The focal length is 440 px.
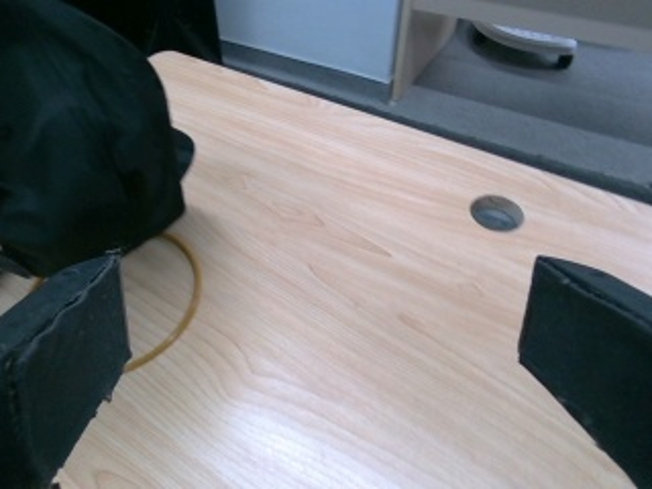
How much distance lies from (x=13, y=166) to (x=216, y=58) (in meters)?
1.483

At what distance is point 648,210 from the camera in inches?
18.18

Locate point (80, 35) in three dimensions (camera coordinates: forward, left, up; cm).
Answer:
(21.7, 12.7, 10.8)

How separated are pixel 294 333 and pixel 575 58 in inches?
76.08

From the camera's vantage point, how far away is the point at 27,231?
204 millimetres

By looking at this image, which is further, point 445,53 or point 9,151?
point 445,53

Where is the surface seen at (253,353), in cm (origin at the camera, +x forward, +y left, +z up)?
(35.5, 5.9, -8.8)

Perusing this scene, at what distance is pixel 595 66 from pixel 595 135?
1.504 feet

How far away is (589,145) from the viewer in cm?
145.7

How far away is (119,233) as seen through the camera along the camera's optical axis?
0.787 ft

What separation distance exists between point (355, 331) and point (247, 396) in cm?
10.2

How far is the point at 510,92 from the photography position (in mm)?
1660

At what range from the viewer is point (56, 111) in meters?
0.206

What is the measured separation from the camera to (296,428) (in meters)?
0.319

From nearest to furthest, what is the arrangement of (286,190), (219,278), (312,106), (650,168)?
(219,278)
(286,190)
(312,106)
(650,168)

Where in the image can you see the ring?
[180, 306]

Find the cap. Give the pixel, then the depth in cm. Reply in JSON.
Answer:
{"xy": [7, 133], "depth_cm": 19.9}

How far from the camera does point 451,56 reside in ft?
6.014

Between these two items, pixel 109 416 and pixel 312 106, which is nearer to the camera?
pixel 109 416
